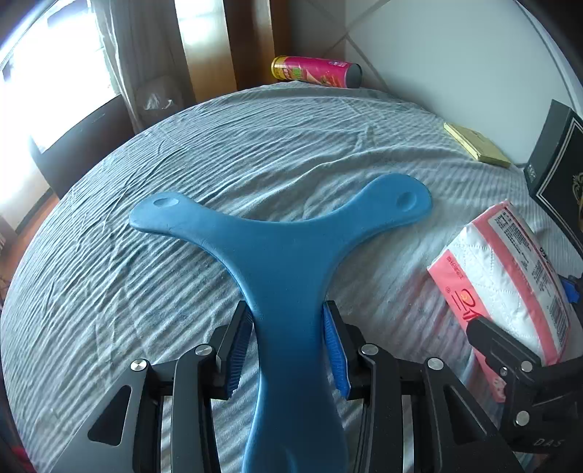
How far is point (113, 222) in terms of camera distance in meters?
0.183

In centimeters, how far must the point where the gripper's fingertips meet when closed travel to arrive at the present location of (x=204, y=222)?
7.7

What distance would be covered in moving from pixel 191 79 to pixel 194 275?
2.730 ft

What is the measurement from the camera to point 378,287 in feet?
0.427

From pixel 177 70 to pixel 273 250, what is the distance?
131.2cm

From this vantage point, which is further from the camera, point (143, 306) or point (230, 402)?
point (143, 306)

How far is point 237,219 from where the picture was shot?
142 mm

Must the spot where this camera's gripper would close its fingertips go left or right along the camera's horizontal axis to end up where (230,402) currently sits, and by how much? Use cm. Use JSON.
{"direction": "left", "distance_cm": 3.0}

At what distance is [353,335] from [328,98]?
372mm

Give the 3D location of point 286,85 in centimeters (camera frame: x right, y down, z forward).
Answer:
(-0.2, -34.2, 38.1)

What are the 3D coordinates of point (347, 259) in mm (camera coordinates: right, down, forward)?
(39, 7, 143)

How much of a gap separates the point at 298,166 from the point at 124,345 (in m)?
0.207

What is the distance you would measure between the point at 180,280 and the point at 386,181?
176 mm

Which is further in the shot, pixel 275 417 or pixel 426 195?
pixel 426 195

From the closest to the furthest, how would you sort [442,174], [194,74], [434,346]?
[434,346], [442,174], [194,74]

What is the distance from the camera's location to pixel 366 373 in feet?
0.222

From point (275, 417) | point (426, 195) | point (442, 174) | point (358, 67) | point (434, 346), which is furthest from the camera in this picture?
point (358, 67)

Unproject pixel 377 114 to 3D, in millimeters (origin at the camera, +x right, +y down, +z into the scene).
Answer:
(138, -205, 280)

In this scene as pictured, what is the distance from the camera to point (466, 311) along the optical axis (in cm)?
9.9

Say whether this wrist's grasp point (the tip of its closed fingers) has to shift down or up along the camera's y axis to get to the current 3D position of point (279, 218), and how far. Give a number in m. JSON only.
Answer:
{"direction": "up", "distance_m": 0.057}

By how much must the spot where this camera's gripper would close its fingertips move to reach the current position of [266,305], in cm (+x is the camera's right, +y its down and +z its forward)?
(-1.0, -0.6, -2.0)

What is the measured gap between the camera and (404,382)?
6.1 cm

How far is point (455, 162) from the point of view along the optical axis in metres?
0.209

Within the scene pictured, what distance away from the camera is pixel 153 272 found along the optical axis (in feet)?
0.478

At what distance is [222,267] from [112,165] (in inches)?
12.11

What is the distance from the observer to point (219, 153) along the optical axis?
230mm

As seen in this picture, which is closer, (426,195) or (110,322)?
(110,322)
